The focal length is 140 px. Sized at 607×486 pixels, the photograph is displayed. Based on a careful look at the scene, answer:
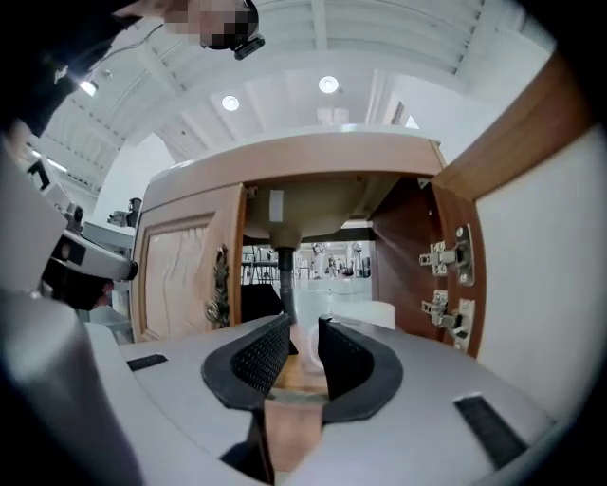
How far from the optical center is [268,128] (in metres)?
4.597

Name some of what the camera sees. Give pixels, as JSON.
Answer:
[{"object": "white container", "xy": [376, 311]}]

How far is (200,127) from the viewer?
389.3cm

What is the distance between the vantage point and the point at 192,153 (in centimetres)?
487.6

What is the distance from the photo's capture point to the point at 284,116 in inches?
162.80

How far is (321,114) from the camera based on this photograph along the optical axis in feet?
12.086

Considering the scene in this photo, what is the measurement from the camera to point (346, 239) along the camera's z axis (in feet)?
1.818

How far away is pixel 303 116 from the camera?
4139 mm

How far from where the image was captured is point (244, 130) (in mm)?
4610
